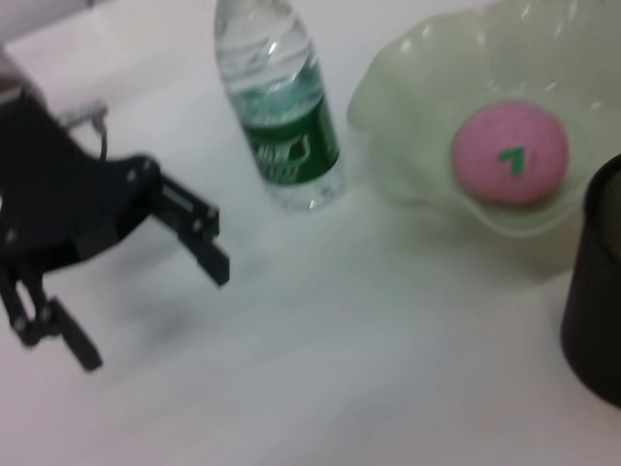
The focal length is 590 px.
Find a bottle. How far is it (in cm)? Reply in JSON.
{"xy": [270, 75], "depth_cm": 33.2}
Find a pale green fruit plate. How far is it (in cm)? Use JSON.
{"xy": [546, 52], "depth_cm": 42.9}
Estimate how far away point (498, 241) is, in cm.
36.2
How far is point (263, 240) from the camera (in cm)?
40.2
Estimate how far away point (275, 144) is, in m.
0.363
